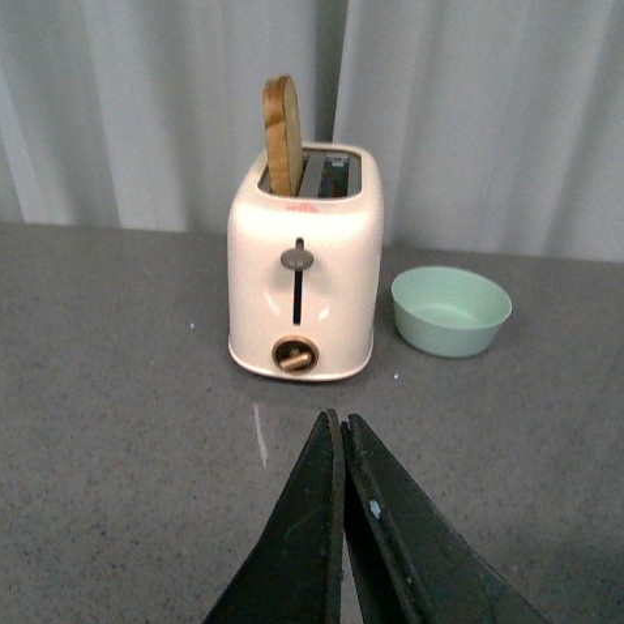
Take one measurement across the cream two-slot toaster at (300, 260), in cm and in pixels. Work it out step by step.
True span ~ 12.1 cm
Endpoints: (228, 254), (379, 267)
Apparent span = sqrt((379 - 228)**2 + (267 - 254)**2) = 152 px
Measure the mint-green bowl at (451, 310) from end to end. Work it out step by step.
True span ~ 11.3 cm
Endpoints: (394, 312), (511, 312)
Apparent span = 511 - 394 = 117 px
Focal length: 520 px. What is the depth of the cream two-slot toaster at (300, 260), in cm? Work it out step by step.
Distance from the camera = focal length * true span / apparent span = 520 * 12.1 / 152 = 41.4 cm
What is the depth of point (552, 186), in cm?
66.6
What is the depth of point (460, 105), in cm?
62.2
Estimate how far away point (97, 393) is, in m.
0.460
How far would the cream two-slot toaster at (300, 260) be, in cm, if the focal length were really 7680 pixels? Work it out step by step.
Distance from the camera = focal length * true span / apparent span = 7680 * 12.1 / 152 = 611.4 cm
